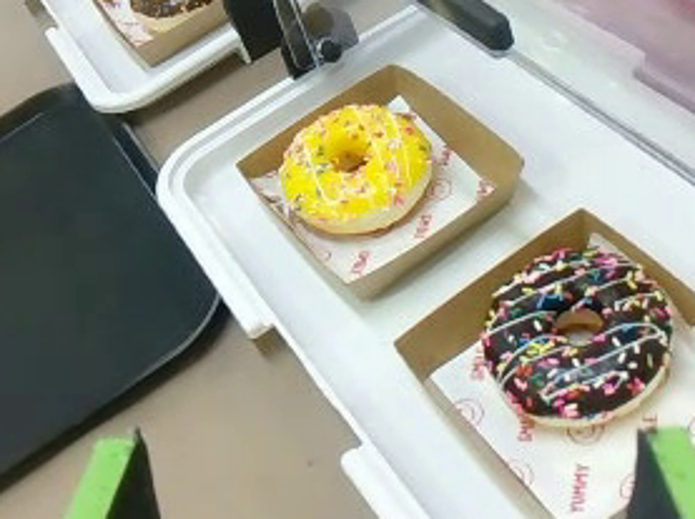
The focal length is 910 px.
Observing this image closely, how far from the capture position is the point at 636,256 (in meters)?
0.447

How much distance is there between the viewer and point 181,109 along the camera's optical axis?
68.5 centimetres

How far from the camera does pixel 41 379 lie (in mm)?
558

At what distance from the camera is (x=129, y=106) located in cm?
67.5

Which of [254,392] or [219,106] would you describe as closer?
[254,392]

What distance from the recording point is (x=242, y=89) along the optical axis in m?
0.681

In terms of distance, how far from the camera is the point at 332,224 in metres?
0.530

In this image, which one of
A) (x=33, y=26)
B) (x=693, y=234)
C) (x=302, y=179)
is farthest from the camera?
(x=33, y=26)

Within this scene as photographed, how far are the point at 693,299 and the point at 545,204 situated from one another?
0.417 ft

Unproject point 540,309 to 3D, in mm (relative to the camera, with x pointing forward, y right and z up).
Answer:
(435, 94, -25)

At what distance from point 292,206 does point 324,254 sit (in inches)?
1.40

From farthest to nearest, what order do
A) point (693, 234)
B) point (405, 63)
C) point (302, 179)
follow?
point (405, 63) > point (302, 179) > point (693, 234)

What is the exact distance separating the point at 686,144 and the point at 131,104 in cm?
47.2

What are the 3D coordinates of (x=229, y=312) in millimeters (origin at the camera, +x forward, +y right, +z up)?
(547, -72, -33)

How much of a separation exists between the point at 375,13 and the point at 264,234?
209 mm

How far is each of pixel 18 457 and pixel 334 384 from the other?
0.651ft

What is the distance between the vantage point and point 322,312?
1.704ft

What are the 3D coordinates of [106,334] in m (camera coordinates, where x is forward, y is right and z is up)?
(0.565, -0.154, -0.050)

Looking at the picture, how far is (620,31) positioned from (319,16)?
0.324m

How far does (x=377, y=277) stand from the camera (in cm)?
50.9

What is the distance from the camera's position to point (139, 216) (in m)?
0.624

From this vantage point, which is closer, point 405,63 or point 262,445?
point 262,445
